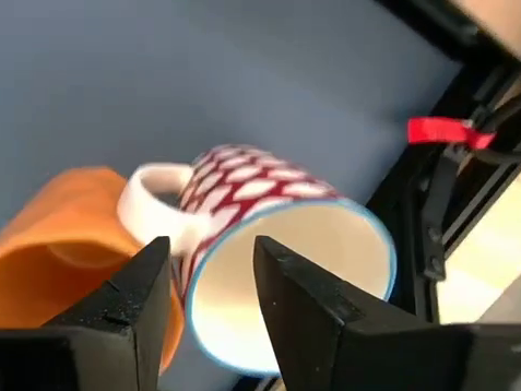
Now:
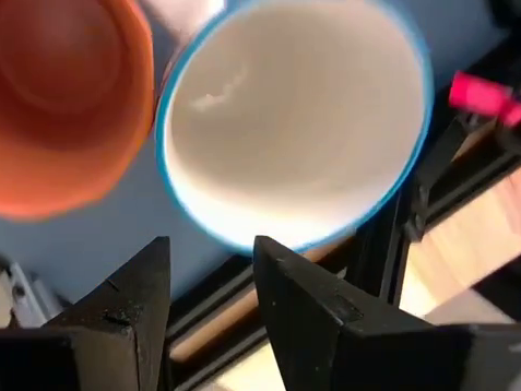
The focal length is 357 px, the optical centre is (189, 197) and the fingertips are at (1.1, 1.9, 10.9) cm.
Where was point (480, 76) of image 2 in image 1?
[434, 116]
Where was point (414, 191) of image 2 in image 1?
[424, 235]
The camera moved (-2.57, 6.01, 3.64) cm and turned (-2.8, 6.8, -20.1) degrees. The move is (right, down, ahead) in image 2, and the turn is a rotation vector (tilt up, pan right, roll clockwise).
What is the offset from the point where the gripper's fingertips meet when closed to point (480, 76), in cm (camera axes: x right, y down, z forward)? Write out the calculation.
In image 1: (434, 116)
Lens distortion: small
With the camera's turn undone = (434, 116) rotated by (2.8, -6.8, 20.1) degrees = (393, 181)
Shift in y = 181 − 76 = 105 px
Pixels from centre = 181 − 197 = -16 px
Depth = (focal length × move down − pixels from centre × move ahead) / shift = (357 × 6.01 − (-16) × 3.64) / 105 = (2145.57 − (-58.24)) / 105 = 2203.81 / 105 = 21.0 cm
Right of the camera ≈ 17.4 cm
Down from the camera ≈ -7.2 cm
From the fingertips = (right, down, depth) − fingertips = (17.4, -7.2, 21.0) − (1.1, 1.9, 10.9) = (16.3, -9.1, 10.1) cm
If I closed now, would that point be between the fingertips? no
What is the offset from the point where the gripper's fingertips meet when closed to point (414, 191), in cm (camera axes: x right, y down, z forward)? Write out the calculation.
In image 1: (424, 235)
Lens distortion: small
With the camera's turn undone = (424, 235) rotated by (2.8, -6.8, 20.1) degrees = (345, 282)
Shift in y = 282 − 191 = 91 px
Pixels from centre = 282 − 197 = 85 px
Depth = (focal length × move down − pixels from centre × move ahead) / shift = (357 × 6.01 − 85 × 3.64) / 91 = (2145.57 − 309.4) / 91 = 1836.17 / 91 = 20.2 cm
Right of the camera ≈ 12.9 cm
Down from the camera ≈ -0.3 cm
From the fingertips = (right, down, depth) − fingertips = (12.9, -0.3, 20.2) − (1.1, 1.9, 10.9) = (11.8, -2.2, 9.3) cm
If I closed now, would that point be between the fingertips? no
